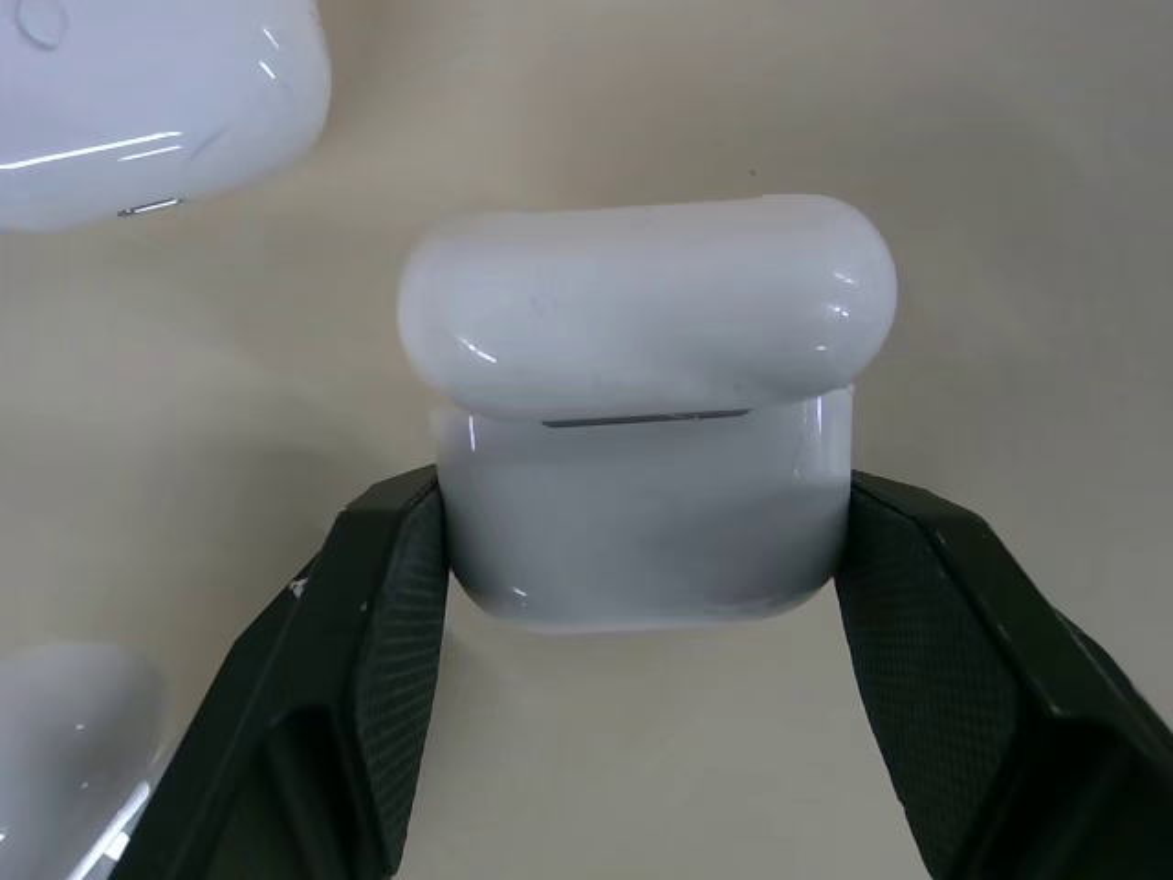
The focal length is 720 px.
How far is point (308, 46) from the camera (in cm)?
8.6
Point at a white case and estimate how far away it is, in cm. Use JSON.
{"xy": [644, 431], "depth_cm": 8.0}
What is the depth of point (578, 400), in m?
0.071
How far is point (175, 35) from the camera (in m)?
0.084
